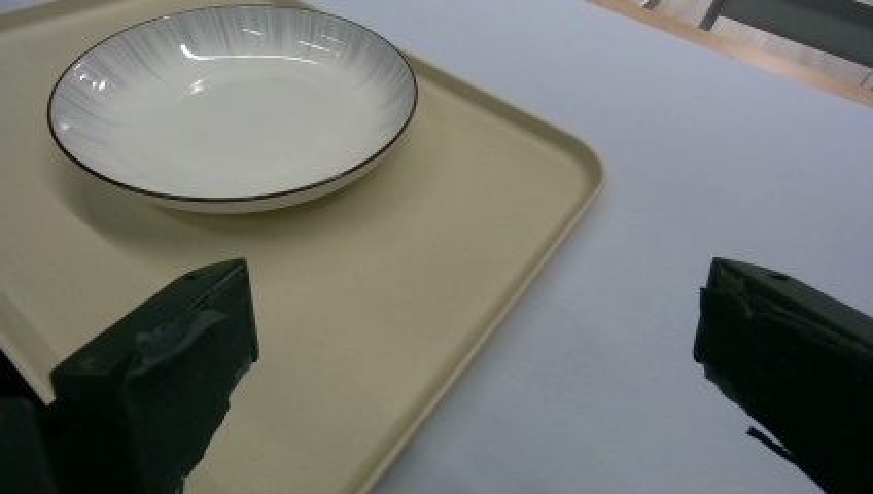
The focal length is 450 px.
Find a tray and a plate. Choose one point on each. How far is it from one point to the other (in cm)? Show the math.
Tray: at (443, 258), depth ≈ 21.9 cm
Plate: at (231, 97), depth ≈ 27.3 cm
Difference in the image plane ≈ 16.2 cm
Depth difference = 27.3 - 21.9 = 5.4 cm
Straight-line distance = sqrt(difference in the image plane^2 + depth difference^2) = sqrt(16.2^2 + 5.4^2) = 17.1 cm
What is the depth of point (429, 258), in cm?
21.8
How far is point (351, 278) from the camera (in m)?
0.206
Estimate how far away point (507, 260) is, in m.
0.222
